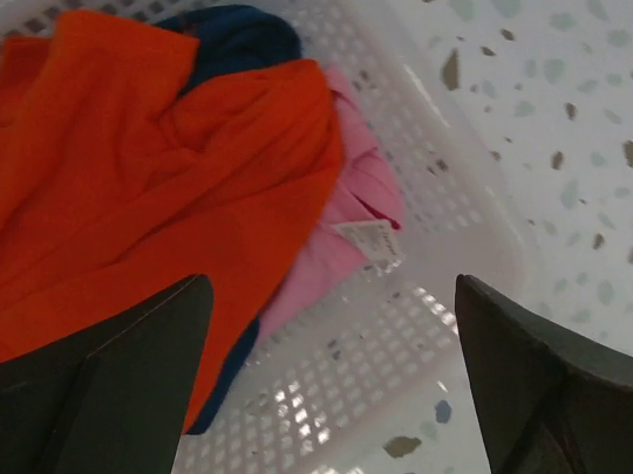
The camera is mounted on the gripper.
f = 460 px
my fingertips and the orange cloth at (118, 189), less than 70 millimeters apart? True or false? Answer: false
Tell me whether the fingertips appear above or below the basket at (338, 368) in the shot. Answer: above
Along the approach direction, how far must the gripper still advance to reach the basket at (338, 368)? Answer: 33 millimeters
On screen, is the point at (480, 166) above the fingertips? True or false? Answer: true
